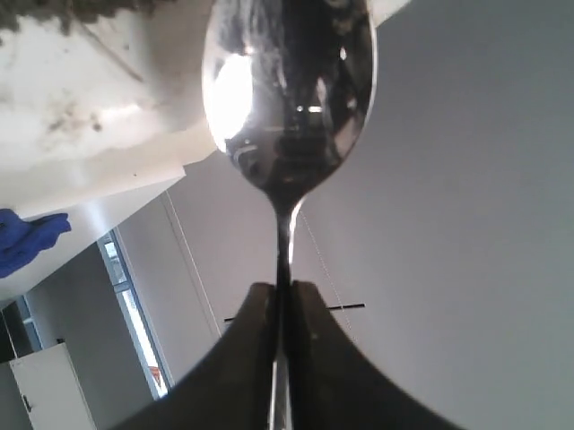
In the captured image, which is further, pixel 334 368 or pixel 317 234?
pixel 317 234

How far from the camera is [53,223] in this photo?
547mm

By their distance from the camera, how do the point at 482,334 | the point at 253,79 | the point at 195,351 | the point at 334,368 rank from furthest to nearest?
the point at 195,351
the point at 482,334
the point at 253,79
the point at 334,368

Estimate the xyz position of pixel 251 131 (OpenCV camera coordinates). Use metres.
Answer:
(-0.008, -0.016, 0.105)

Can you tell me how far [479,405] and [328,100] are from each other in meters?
0.864

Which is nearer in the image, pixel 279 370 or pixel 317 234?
pixel 279 370

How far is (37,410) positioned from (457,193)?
8.902 feet

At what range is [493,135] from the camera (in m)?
0.630

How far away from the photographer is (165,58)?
113 millimetres

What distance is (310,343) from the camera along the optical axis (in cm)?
8.5

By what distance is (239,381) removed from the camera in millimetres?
72

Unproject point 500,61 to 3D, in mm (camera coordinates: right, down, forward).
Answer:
(284, -180, 591)

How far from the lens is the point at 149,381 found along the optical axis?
2178 mm

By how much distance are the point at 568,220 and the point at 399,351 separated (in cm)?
42.3

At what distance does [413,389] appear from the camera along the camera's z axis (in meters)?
0.886

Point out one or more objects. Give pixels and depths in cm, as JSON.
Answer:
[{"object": "spoon", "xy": [288, 89], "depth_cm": 10.2}]

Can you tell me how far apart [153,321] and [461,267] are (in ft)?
4.855

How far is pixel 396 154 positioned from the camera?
2.433 ft
